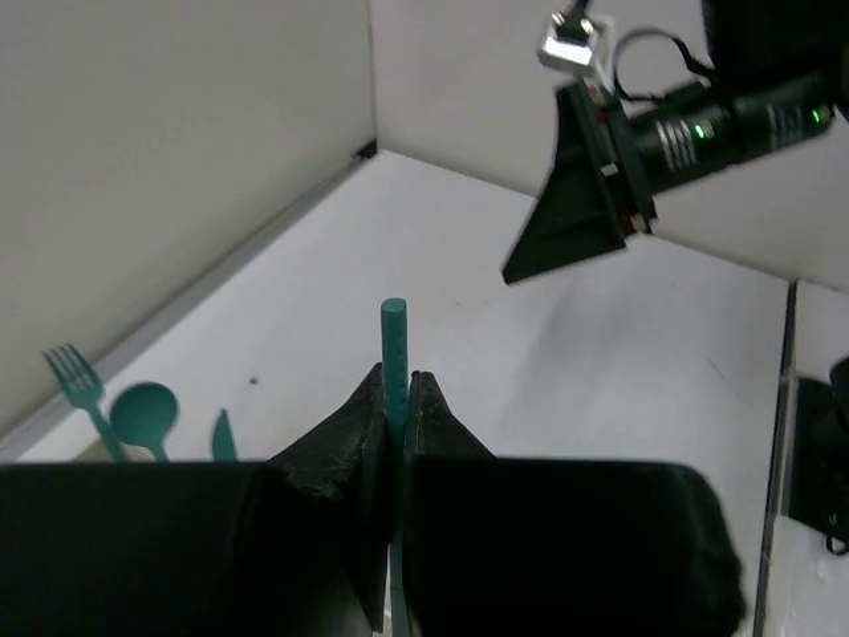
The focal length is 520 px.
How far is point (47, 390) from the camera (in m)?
0.598
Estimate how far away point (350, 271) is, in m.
0.744
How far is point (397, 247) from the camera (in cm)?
78.3
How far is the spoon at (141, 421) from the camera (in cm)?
34.1
